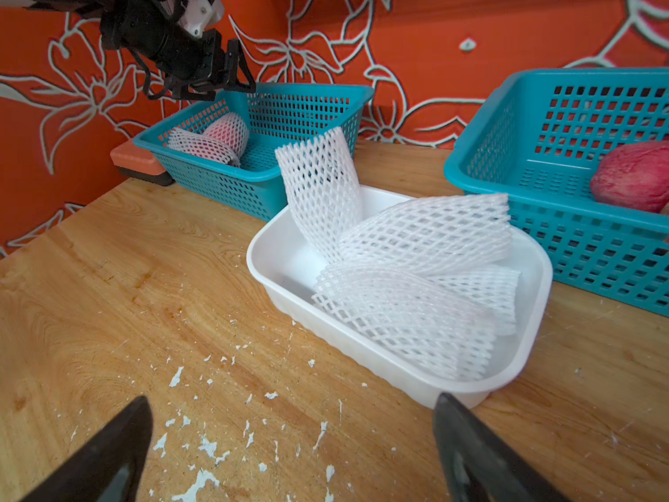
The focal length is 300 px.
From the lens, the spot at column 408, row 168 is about 494 mm away.
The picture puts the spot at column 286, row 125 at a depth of 587 mm.
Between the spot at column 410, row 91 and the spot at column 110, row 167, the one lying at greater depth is the spot at column 110, row 167.
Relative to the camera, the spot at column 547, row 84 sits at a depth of 404 mm.
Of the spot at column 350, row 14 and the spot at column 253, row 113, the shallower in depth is the spot at column 350, row 14.
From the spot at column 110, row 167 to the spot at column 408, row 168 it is 648 mm.
